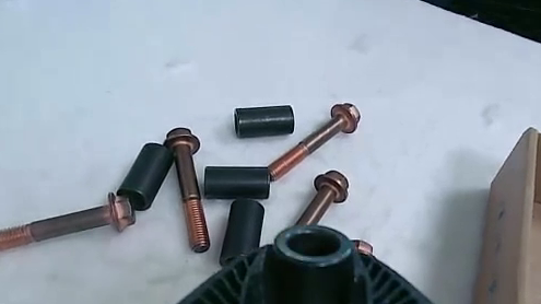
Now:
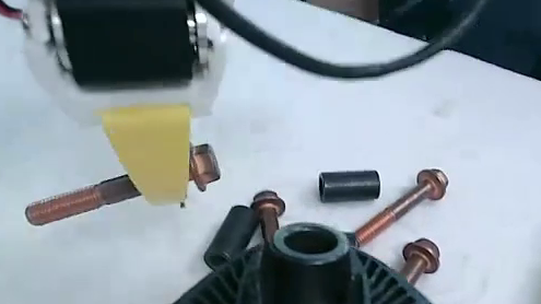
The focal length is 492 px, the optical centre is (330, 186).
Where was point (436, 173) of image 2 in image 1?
[349, 108]
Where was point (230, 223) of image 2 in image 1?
[142, 161]
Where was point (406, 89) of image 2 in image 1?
[324, 21]
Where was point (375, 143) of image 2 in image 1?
[291, 78]
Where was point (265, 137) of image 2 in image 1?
[178, 71]
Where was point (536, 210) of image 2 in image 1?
[439, 141]
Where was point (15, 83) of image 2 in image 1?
out of view
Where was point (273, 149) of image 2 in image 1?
[187, 84]
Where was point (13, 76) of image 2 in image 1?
out of view
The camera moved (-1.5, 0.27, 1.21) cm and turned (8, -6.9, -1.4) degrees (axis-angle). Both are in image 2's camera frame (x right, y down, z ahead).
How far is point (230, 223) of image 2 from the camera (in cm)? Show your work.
Match in image 1: (142, 161)
Lens distortion: small
Without the rotation = (142, 161) rotated by (-8, 6.9, 1.4) degrees = (207, 226)
Parallax in x = 207 - 230 = -23 px
Pixels from centre = 207 - 330 = -123 px
Depth = (focal length × move right - pixels from centre × move ahead) / parallax = (492 × (-1.5) - (-123) × 1.21) / (-23) = (-738 - (-148.83)) / (-23) = -589.17 / (-23) = 25.6 cm
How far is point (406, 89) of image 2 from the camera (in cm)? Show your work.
Match in image 1: (324, 21)
Lens distortion: small
Without the rotation = (324, 21) rotated by (-8, 6.9, 1.4) degrees = (386, 94)
Parallax in x = 386 - 406 = -20 px
Pixels from centre = 386 - 330 = 56 px
Depth = (focal length × move right - pixels from centre × move ahead) / parallax = (492 × (-1.5) - 56 × 1.21) / (-20) = (-738 - 67.76) / (-20) = -805.76 / (-20) = 40.3 cm
